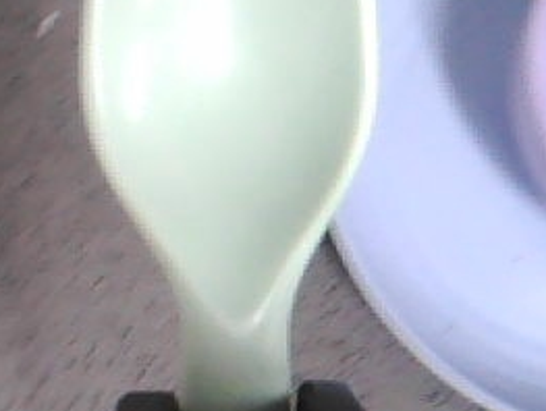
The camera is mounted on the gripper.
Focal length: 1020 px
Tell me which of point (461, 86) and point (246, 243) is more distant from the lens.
Point (461, 86)
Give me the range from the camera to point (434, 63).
About 38.4 cm
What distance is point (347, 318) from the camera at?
About 36.1 cm
